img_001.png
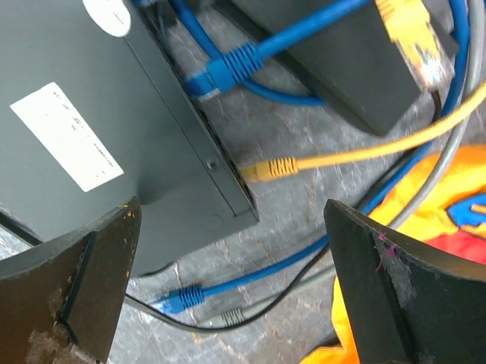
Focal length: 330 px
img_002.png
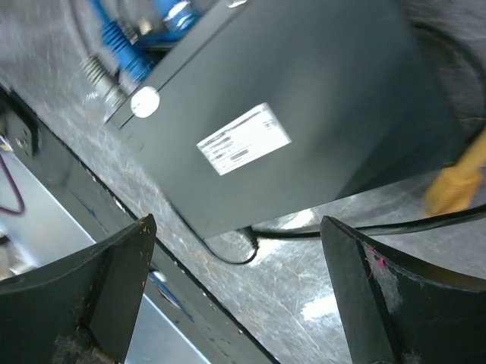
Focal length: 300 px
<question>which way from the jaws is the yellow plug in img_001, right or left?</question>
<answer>right</answer>
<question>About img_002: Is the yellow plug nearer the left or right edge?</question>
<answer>right</answer>
